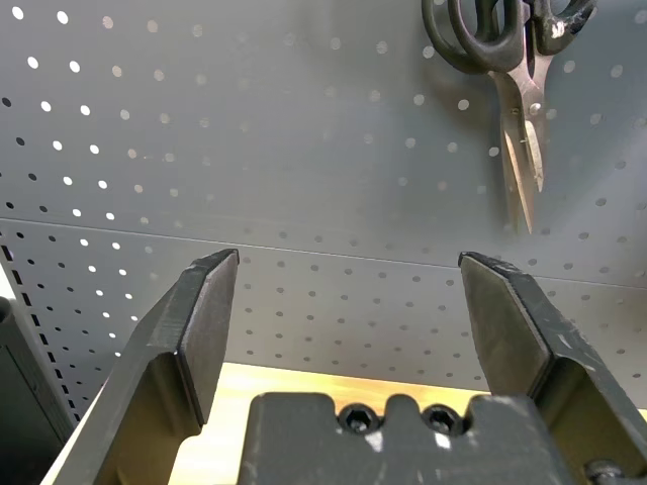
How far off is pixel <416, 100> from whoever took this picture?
217 millimetres.
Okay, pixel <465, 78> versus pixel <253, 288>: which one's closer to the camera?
Pixel <465, 78>.
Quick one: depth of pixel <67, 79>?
225 millimetres.
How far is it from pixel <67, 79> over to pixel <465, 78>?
221 millimetres.
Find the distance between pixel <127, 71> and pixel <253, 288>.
159 millimetres.
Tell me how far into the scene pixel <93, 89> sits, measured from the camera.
227 millimetres.
